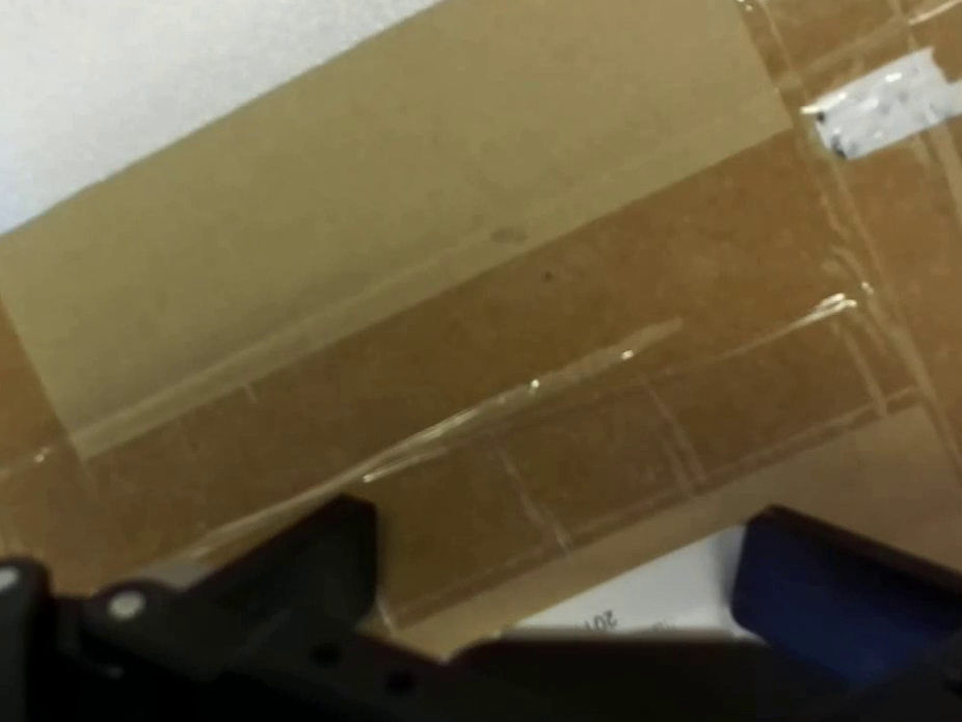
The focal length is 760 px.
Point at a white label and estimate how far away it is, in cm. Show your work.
Location: (902, 100)
Edge pixels: (819, 134), (945, 80)
Span in pixels = sqrt((945 - 819)^2 + (134 - 80)^2) = 137 px
True span: about 2.4 cm
Distance from the camera = focal length * true span / span in pixels = 760 * 2.4 / 137 = 13.3 cm
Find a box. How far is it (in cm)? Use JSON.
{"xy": [510, 289], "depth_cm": 14.8}
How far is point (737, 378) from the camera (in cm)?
14.5
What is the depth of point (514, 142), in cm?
14.7
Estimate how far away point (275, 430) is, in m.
0.152
